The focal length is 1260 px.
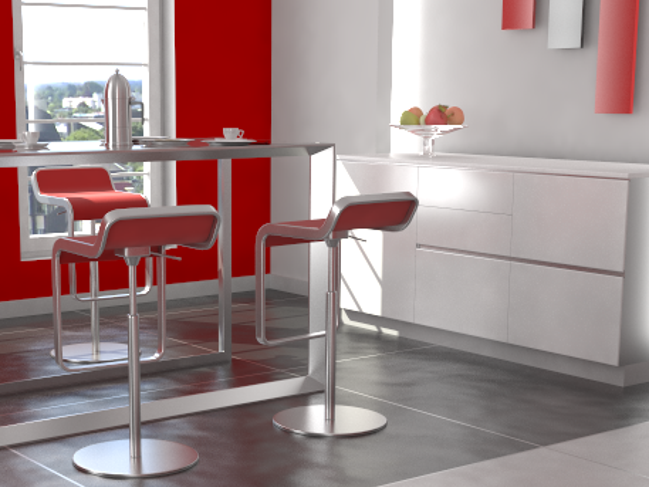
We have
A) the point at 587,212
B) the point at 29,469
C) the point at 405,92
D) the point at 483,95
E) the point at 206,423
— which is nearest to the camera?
the point at 29,469

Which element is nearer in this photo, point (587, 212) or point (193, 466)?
point (193, 466)

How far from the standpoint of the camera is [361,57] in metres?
7.04

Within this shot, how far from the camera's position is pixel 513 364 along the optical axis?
5689mm

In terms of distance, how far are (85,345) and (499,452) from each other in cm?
239

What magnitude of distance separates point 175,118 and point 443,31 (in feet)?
5.24

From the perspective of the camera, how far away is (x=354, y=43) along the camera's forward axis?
7.07 m

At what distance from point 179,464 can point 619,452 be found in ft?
4.91

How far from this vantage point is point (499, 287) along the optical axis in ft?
18.7

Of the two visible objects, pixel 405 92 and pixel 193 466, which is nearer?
pixel 193 466

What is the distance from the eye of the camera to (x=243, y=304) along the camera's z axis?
23.6 feet

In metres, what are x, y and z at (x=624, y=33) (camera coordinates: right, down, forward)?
(1.35, -0.94, 5.88)

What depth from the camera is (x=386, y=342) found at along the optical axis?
20.1 feet

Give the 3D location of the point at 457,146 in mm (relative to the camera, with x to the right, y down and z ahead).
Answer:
(704, -508, 6804)

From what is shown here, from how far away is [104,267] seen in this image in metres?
7.05

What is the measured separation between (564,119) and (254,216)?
219 cm

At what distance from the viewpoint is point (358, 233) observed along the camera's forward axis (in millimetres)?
6428

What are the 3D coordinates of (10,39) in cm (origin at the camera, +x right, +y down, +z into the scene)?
(-164, -107, 657)

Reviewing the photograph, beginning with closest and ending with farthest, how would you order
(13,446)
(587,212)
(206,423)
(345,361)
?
(13,446)
(206,423)
(587,212)
(345,361)

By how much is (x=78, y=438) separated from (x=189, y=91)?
334 cm

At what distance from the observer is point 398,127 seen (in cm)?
631

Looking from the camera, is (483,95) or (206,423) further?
(483,95)

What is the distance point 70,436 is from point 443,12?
136 inches
